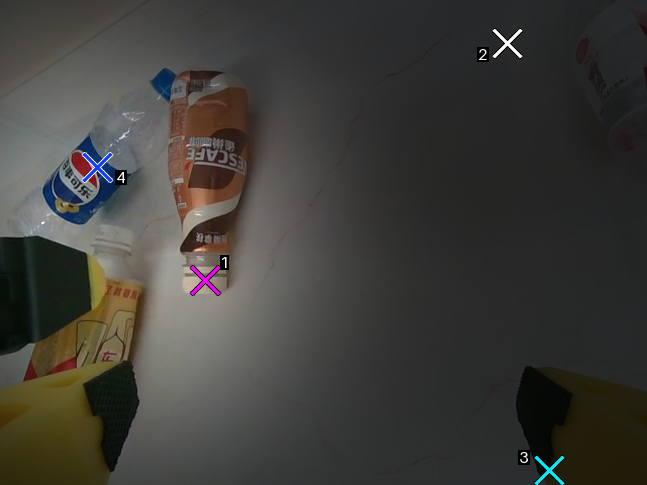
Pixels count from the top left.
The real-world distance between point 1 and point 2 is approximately 25.1 cm.
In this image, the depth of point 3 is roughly 8.4 cm.
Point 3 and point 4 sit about 38.8 cm from each other.
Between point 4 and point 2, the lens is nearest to point 2.
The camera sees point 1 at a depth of 28.5 cm.
